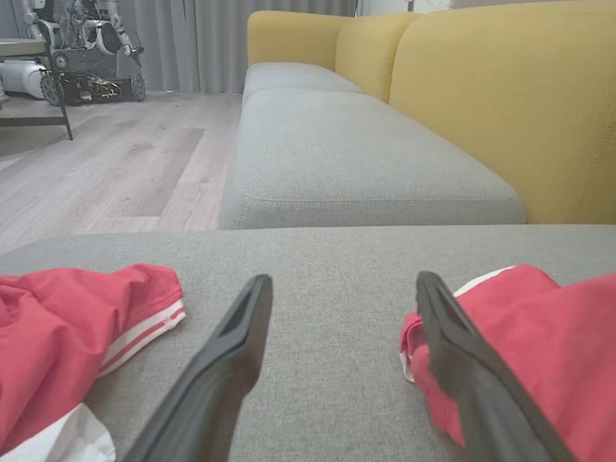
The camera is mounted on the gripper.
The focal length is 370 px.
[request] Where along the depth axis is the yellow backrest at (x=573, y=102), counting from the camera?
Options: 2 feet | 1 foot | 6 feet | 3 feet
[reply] 2 feet
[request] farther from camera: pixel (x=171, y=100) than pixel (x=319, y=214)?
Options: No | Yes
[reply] Yes
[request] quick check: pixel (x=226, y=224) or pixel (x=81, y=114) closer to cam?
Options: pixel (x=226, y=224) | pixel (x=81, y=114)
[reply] pixel (x=226, y=224)
